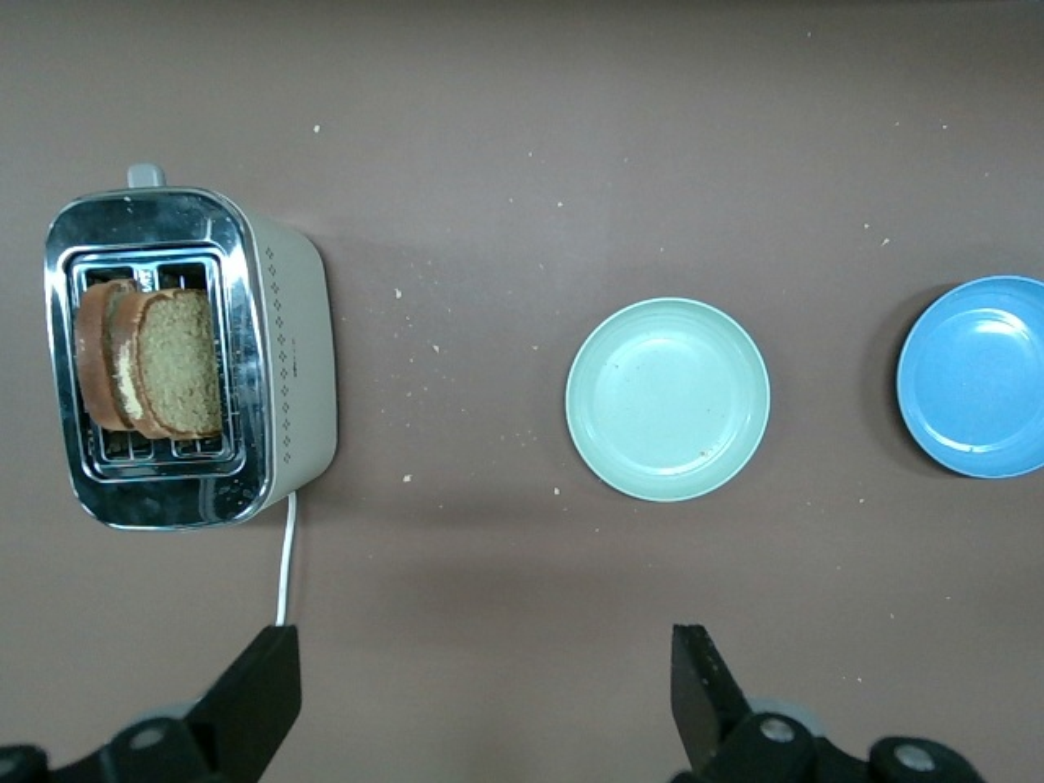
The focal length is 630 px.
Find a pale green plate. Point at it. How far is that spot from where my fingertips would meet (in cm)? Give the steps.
Where the fingertips would meet: at (487, 637), depth ~ 16.4 cm
Pale green plate: at (667, 398), depth ~ 62.8 cm
Forward = object depth - fingertip depth = 62.8 - 16.4 = 46.4 cm
Right of the fingertips ~ 15.0 cm
Down from the fingertips ~ -6.2 cm
Straight-line distance = sqrt(forward**2 + right**2 + down**2) = sqrt(46.4**2 + 15.0**2 + (-6.2)**2) = 49.2 cm
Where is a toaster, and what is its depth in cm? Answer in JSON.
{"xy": [297, 359], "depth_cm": 51.8}
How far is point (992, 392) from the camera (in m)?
0.626
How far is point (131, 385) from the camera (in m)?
0.407
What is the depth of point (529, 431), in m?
0.637
